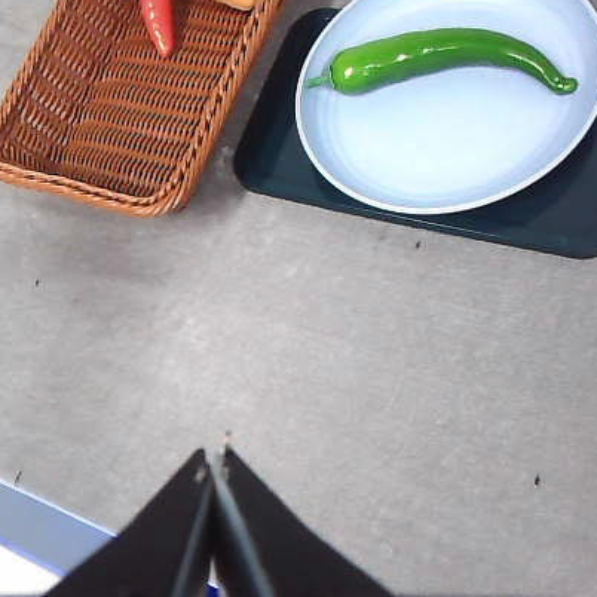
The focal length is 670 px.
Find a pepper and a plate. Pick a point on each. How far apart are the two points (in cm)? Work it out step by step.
Pepper: pixel (440, 57), depth ≈ 46.1 cm
Plate: pixel (425, 155), depth ≈ 46.4 cm
Gap in the image plane ≈ 6.7 cm
Depth gap = 46.4 - 46.1 = 0.3 cm
Distance = sqrt(gap in the image plane^2 + depth gap^2) = sqrt(6.7^2 + 0.3^2) = 6.7 cm
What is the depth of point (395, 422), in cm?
41.7
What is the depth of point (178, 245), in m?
0.515
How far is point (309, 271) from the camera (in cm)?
47.1
